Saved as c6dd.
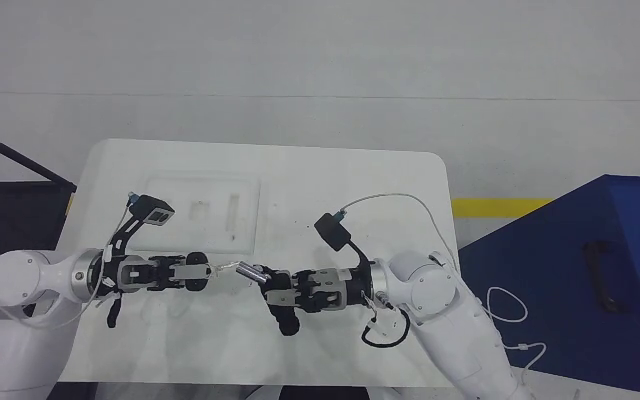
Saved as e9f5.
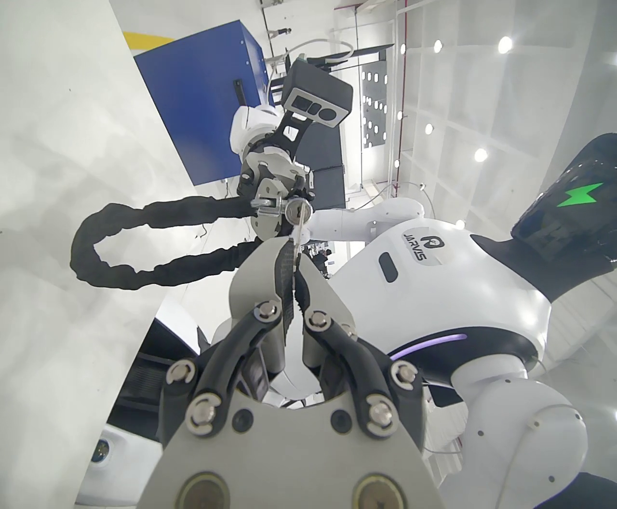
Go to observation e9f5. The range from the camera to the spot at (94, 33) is 34 centimeters.
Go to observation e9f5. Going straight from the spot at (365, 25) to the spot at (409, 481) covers 770 centimeters.
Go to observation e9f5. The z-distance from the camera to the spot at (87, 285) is 29 centimeters.
